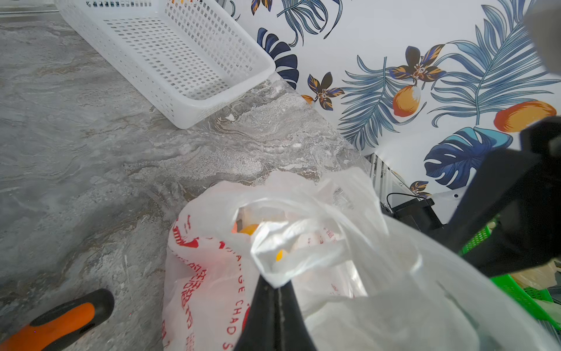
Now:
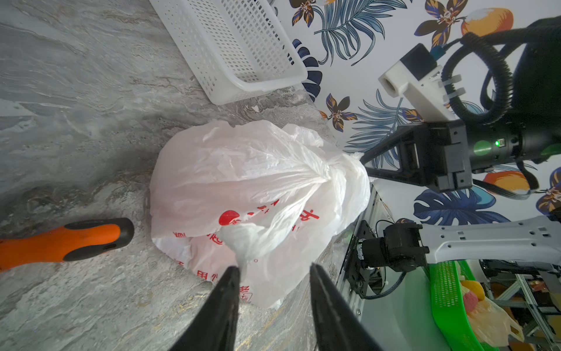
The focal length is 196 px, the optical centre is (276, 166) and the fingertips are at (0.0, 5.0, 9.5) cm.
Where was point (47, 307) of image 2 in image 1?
out of view
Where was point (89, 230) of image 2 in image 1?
[58, 320]
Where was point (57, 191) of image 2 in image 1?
[21, 282]
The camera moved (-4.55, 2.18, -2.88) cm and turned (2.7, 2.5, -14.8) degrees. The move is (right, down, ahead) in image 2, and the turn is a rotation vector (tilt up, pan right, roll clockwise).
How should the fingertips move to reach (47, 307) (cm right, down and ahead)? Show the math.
Same point in image 1: out of view, so can't triangulate
Estimated depth ≈ 17.2 cm
Right of the camera ≈ -20.0 cm
Down from the camera ≈ 11.6 cm
From the fingertips = (right, down, depth) - fingertips = (-20.0, 11.6, 17.2) - (0.0, 5.0, 9.5) = (-20.0, 6.6, 7.7) cm
Between the fingers? no
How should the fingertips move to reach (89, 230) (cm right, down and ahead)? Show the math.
Same point in image 1: (58, 320)
Lens distortion: small
With the camera's turn undone = (58, 320) rotated by (-2.7, -2.5, 14.8) degrees = (-7, 276)
Parallax in x = -7 - 89 = -96 px
Pixels from centre = -7 - 276 = -283 px
Depth = (focal length · move right - pixels from centre · move ahead) / parallax = (196 · (-4.55) - (-283) · (-2.88)) / (-96) = (-891.8 - 815.04) / (-96) = -1706.84 / (-96) = 17.8 cm
Right of the camera ≈ -16.9 cm
Down from the camera ≈ 5.5 cm
From the fingertips = (right, down, depth) - fingertips = (-16.9, 5.5, 17.8) - (0.0, 5.0, 9.5) = (-16.9, 0.5, 8.3) cm
Between the fingers? no
